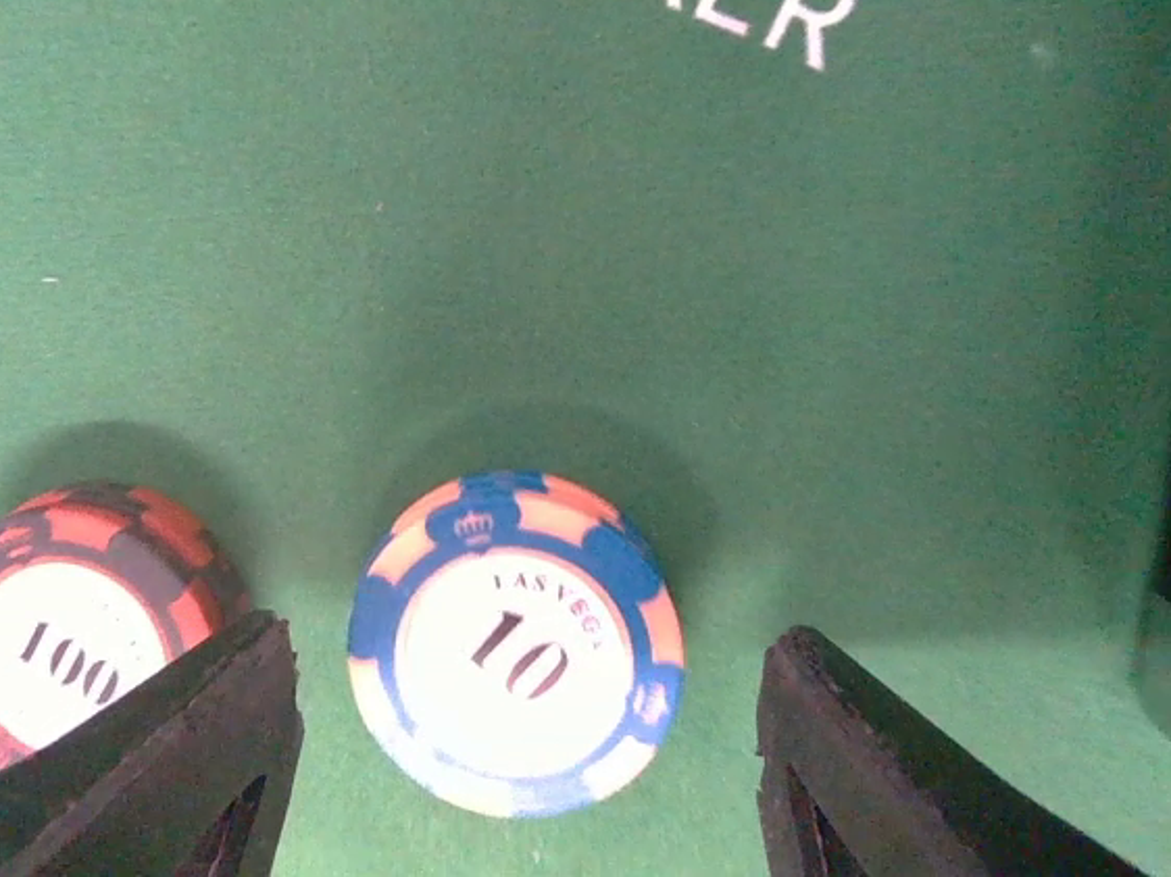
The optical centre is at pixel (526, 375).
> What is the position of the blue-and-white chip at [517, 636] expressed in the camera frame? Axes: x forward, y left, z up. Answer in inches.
3.7, 0.0, -1.2
